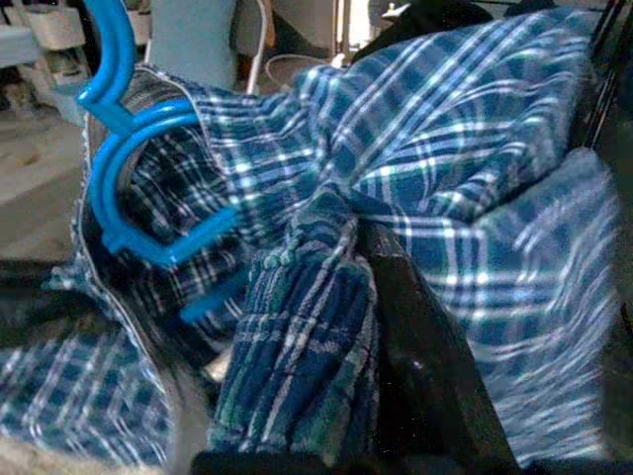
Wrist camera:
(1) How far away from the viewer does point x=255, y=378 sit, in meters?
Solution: 0.061 meters
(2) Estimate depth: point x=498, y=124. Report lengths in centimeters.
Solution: 11.2 centimeters
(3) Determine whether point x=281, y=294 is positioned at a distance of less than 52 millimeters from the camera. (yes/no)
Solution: no
